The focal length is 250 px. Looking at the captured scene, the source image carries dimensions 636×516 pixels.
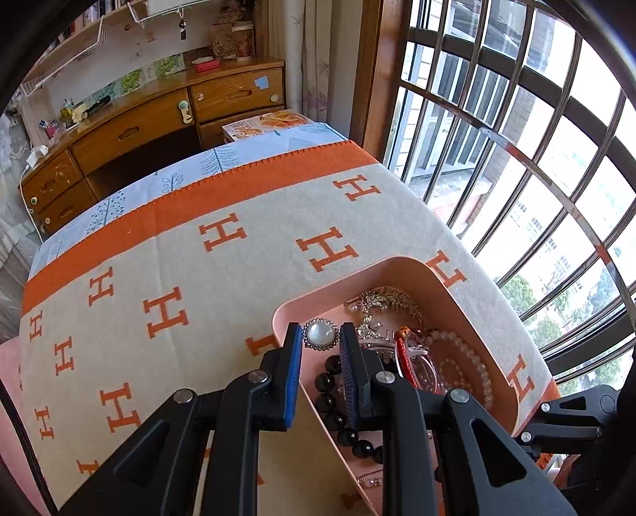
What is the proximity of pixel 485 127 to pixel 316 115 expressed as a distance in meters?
0.642

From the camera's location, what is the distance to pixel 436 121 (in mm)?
924

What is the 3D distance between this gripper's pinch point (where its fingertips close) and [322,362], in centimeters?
6.2

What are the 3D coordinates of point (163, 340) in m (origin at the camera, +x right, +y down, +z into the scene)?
(-0.138, 0.064, 0.184)

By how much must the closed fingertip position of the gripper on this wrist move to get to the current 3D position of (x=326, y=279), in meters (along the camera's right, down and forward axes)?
(0.010, -0.026, 0.094)

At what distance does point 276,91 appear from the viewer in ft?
2.305

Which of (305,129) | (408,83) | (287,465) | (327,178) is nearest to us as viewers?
(287,465)

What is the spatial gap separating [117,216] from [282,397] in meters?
0.377

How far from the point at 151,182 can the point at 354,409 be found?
1.370 ft

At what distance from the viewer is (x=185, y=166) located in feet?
1.090

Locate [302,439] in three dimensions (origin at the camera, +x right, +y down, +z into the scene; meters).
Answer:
(-0.010, 0.125, 0.149)

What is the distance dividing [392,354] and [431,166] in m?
1.314

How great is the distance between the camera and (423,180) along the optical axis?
1231 mm

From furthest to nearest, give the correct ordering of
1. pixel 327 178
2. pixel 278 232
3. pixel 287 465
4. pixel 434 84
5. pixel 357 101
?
1. pixel 357 101
2. pixel 434 84
3. pixel 327 178
4. pixel 278 232
5. pixel 287 465

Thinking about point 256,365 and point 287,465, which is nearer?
point 287,465

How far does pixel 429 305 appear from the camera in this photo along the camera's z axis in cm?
19.0

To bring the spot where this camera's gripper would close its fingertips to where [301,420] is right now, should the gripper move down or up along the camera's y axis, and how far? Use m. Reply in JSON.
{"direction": "down", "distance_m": 0.078}

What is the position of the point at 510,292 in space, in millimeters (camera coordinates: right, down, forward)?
(1060, 123, 1017)

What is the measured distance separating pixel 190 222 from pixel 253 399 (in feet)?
0.822

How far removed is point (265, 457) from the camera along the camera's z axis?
13.9cm

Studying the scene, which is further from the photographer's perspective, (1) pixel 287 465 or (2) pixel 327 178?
(2) pixel 327 178

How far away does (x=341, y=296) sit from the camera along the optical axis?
19.5 cm

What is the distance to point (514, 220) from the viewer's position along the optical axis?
1.092 m

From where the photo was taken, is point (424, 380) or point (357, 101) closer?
point (424, 380)

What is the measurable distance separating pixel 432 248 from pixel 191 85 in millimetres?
847

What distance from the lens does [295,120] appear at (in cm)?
63.0

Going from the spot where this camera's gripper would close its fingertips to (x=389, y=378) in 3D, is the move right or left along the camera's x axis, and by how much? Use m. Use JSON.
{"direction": "right", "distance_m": 0.026}
